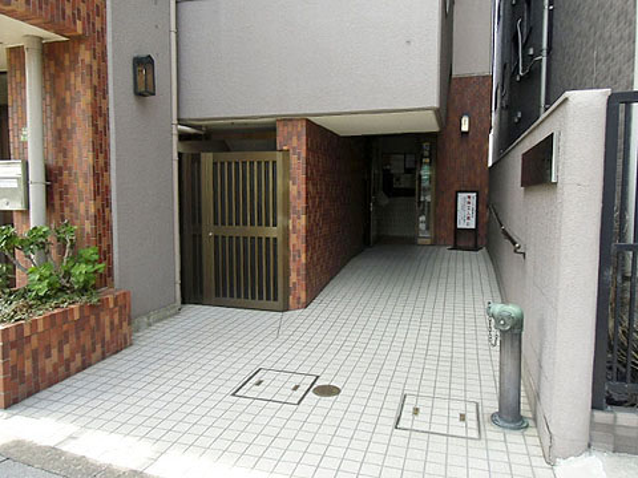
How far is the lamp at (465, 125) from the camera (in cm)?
770.5
